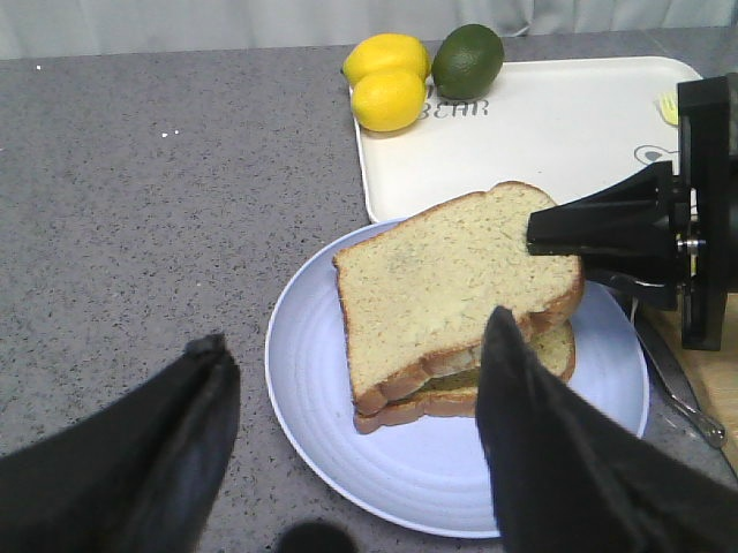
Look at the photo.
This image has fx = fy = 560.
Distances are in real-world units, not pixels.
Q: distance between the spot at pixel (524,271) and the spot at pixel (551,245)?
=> 2.0 centimeters
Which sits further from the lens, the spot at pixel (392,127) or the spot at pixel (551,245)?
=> The spot at pixel (392,127)
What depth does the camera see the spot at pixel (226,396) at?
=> 10.4 centimeters
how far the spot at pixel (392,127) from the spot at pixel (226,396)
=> 45.3 centimeters
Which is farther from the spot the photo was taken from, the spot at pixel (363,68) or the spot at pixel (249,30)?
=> The spot at pixel (249,30)
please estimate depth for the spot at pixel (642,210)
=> 27.4 centimeters
